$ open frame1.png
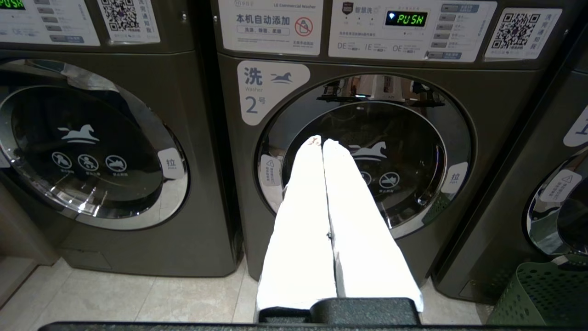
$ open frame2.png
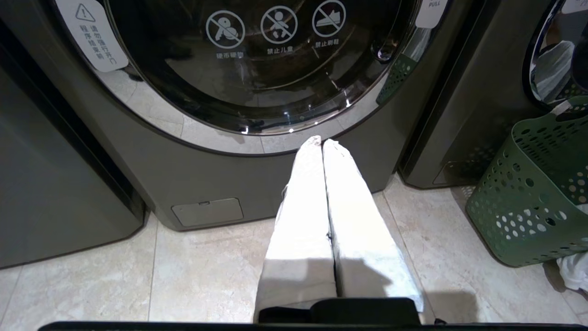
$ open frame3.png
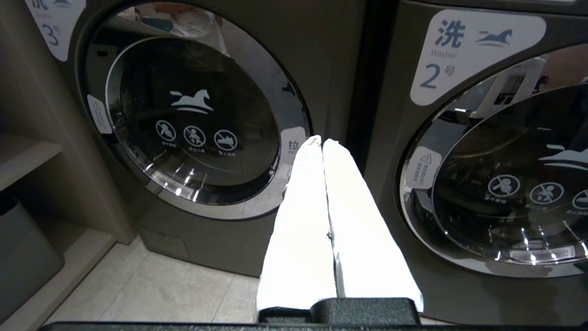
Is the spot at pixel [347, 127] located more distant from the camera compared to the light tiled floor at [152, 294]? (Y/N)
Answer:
N
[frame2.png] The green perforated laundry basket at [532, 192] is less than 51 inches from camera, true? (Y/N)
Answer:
Y
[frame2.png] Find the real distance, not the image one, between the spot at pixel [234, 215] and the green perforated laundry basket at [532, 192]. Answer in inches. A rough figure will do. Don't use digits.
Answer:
twenty-six inches
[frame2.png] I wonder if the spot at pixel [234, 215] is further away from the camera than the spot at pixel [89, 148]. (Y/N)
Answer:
Y
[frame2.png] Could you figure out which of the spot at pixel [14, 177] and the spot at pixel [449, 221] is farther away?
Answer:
the spot at pixel [449, 221]
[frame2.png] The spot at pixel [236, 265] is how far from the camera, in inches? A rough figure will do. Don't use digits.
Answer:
thirty-one inches
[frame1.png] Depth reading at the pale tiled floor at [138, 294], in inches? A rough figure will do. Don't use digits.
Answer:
forty-four inches
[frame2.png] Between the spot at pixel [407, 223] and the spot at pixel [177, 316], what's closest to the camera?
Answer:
the spot at pixel [177, 316]
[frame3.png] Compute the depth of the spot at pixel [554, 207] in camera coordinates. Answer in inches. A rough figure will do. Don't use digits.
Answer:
twenty-three inches
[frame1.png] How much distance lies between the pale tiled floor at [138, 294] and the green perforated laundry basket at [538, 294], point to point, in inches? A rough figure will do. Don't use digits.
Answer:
fifty-four inches
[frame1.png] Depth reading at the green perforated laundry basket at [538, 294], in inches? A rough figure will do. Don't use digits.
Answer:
thirty-eight inches
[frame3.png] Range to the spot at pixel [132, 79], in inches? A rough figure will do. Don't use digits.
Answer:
twenty-five inches
